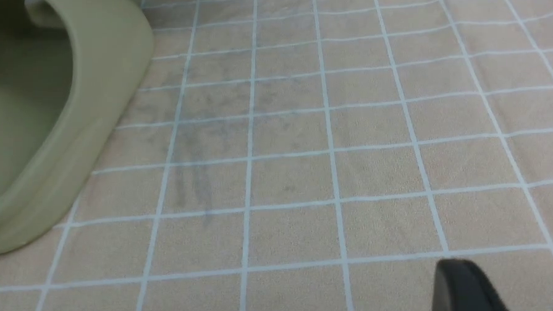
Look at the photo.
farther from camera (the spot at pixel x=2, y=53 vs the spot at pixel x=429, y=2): the spot at pixel x=429, y=2
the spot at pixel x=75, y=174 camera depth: 319 millimeters
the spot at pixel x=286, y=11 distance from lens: 467 millimeters
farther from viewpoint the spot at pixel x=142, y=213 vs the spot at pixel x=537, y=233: the spot at pixel x=142, y=213
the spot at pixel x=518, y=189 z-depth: 288 millimeters
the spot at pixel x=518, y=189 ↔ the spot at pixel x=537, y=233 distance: 30 millimeters
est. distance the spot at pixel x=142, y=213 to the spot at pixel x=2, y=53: 158 millimeters
